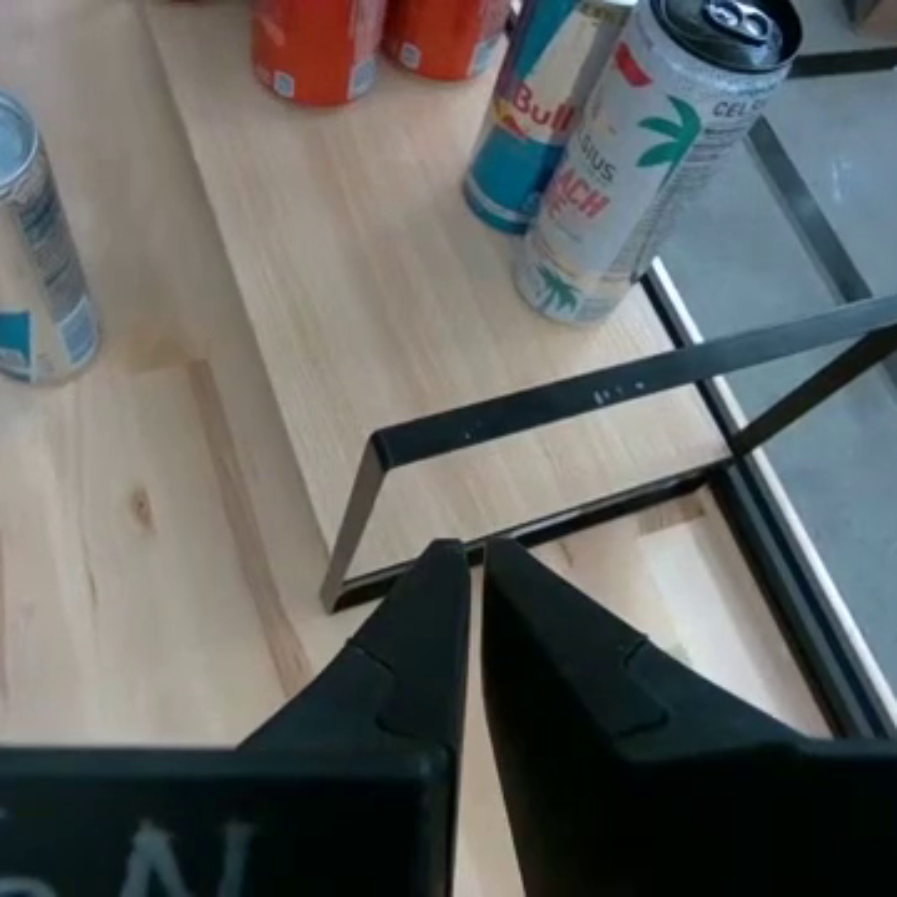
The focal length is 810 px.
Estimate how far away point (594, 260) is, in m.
0.34
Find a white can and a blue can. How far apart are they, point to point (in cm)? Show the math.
White can: at (651, 150), depth ≈ 28.7 cm
Blue can: at (526, 125), depth ≈ 34.6 cm
Difference in the image plane ≈ 4.8 cm
Depth difference = 34.6 − 28.7 = 5.9 cm
Total distance = √(difference in the image plane² + depth difference²) = √(4.8² + 5.9²) = 7.6 cm
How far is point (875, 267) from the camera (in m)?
1.65
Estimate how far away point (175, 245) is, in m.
0.43
